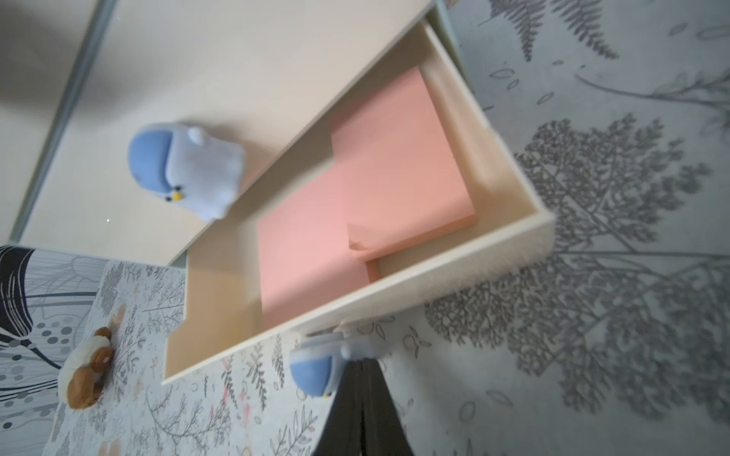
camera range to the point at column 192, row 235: 12.9 cm
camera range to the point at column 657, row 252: 7.3 cm
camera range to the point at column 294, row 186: 15.3 cm
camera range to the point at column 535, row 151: 9.9 cm
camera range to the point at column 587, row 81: 9.4 cm
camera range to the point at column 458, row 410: 9.2 cm
